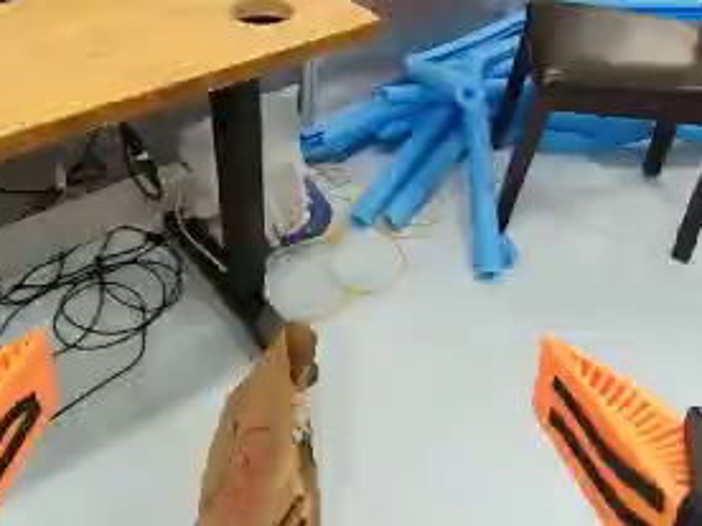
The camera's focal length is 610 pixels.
Along the viewing direction, how far away is the dark chair seen at 624,67?
a. 537 cm
b. 127 cm
c. 261 cm
b. 127 cm

Determine the additional camera distance of point 408,29 over the table leg seen at 237,191.
a. 44 cm
b. 69 cm
b. 69 cm

Given point 29,484 and point 324,62, return the one farther from the camera.
a. point 29,484
b. point 324,62
b. point 324,62

